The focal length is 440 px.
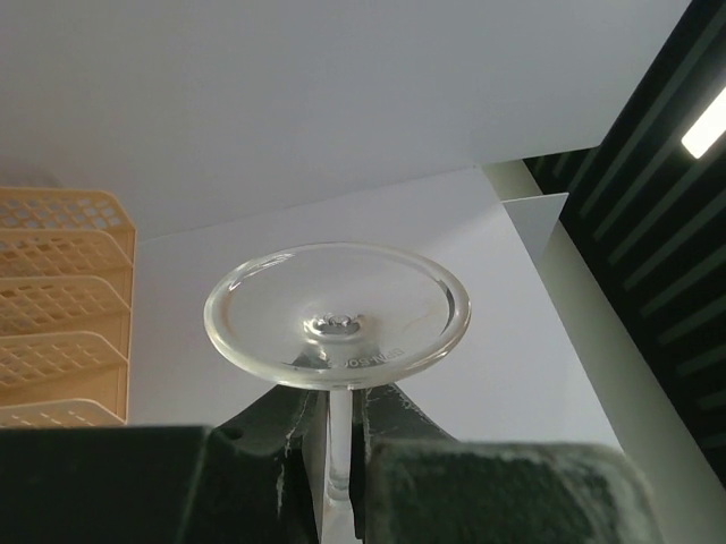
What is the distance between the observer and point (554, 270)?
226.3cm

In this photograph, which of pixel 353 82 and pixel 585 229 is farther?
pixel 585 229

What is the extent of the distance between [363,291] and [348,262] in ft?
0.052

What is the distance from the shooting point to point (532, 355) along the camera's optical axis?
2.320ft

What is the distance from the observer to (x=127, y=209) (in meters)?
0.736

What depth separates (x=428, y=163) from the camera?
2.780 ft

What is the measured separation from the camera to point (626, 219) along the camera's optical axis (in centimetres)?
205.3

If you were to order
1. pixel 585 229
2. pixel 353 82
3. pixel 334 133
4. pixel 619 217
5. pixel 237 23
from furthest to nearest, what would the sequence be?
pixel 585 229
pixel 619 217
pixel 334 133
pixel 353 82
pixel 237 23

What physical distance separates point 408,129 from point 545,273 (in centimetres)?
171.4

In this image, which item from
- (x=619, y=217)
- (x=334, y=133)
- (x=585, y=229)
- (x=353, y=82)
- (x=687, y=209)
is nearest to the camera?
(x=353, y=82)

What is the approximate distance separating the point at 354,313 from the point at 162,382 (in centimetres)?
65.8

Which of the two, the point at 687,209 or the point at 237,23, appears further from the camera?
the point at 687,209

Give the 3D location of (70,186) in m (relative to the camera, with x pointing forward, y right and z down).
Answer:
(0.667, -0.456, -0.137)

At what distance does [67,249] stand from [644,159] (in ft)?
7.025

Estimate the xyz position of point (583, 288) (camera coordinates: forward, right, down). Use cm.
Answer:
(221.4, 108.4, 6.3)

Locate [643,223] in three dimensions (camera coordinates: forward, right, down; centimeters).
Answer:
(197.0, 124.0, -23.5)

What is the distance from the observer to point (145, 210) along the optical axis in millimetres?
750

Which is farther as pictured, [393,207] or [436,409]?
[393,207]

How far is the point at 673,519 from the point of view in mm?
1659

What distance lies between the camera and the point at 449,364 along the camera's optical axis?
0.699 meters

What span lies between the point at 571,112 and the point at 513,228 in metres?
0.255

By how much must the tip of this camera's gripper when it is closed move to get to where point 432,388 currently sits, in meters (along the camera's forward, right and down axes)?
(0.531, 0.107, 0.148)

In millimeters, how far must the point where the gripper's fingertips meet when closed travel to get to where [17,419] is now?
458

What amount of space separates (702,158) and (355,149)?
5.215 ft

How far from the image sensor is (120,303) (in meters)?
0.578

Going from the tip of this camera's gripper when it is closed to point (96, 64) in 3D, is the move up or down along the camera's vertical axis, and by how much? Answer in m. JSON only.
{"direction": "up", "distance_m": 0.286}

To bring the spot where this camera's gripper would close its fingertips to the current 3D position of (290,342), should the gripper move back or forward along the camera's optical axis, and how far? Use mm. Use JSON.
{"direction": "back", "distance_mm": 45}
